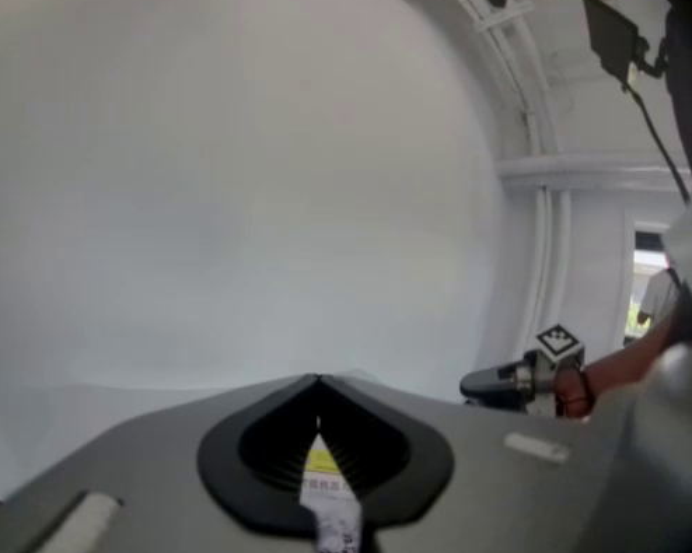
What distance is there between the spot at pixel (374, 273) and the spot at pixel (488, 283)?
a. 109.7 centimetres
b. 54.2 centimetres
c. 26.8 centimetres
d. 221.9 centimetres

a

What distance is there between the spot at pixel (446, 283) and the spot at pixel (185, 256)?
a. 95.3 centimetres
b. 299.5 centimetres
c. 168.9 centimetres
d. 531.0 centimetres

a

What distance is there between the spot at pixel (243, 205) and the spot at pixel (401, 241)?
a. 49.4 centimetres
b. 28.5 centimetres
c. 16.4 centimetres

a

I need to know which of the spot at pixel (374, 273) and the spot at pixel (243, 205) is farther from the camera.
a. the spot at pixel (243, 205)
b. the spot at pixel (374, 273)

b

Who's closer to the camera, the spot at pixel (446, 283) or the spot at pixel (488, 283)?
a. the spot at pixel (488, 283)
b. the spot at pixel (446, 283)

b

